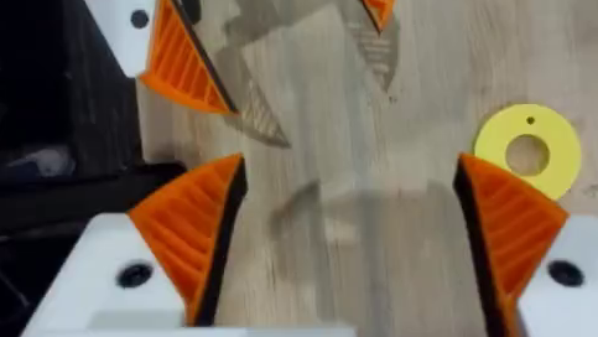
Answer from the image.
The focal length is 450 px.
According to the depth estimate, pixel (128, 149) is 1311mm from the camera.
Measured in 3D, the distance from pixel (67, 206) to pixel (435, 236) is 290mm.
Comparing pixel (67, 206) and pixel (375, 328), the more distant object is pixel (375, 328).
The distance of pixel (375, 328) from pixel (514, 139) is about 212mm.
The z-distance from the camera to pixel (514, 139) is 387mm.
